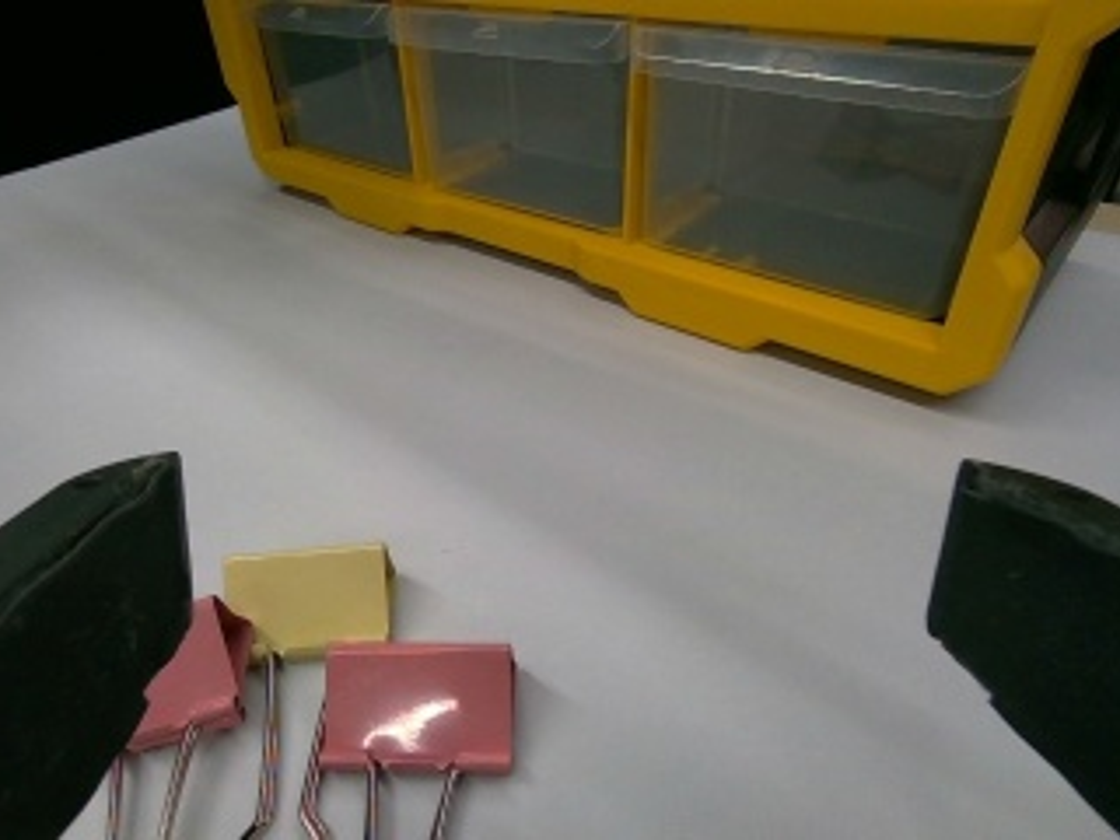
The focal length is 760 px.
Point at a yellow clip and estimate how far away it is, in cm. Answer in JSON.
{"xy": [309, 593], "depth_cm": 19.0}
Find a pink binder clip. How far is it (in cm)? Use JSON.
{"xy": [418, 701], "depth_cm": 16.6}
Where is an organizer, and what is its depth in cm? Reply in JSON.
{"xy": [810, 169], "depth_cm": 24.6}
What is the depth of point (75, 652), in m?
0.068
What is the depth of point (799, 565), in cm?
20.0
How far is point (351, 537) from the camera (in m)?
0.222
